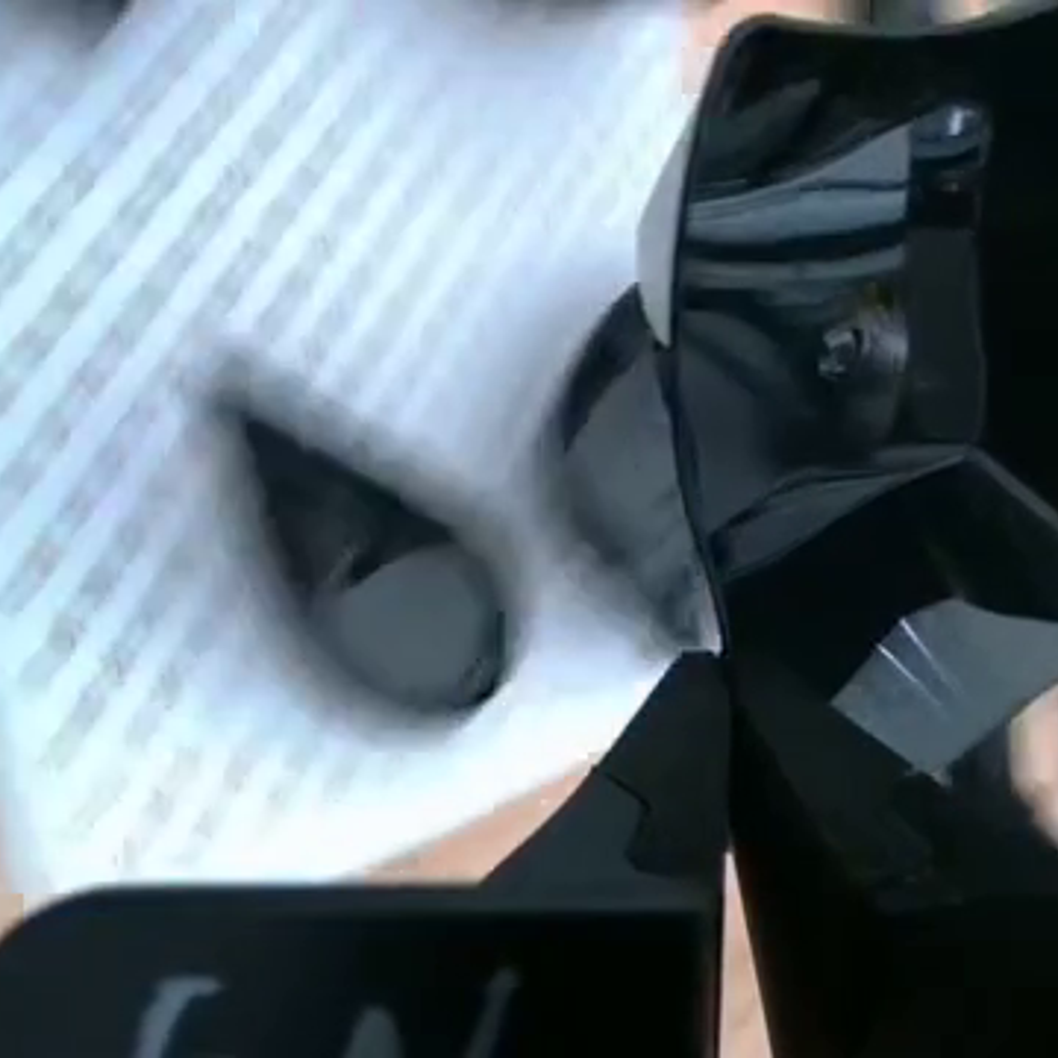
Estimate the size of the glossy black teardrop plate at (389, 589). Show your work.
True size ≈ 7.8 cm
Edge pixels: (247, 474), (496, 690)
Size in the image = √((496 − 247)² + (690 − 474)²) = 330 px
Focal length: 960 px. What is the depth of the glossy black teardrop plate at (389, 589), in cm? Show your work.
Distance = focal length × true size / size in the image = 960 × 7.8 / 330 = 22.7 cm
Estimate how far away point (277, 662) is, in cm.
21.2
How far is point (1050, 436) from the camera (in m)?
0.135
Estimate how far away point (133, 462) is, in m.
0.193
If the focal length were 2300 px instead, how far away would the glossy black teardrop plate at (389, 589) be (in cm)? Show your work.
Distance = focal length × true size / size in the image = 2300 × 7.8 / 330 = 54.4 cm
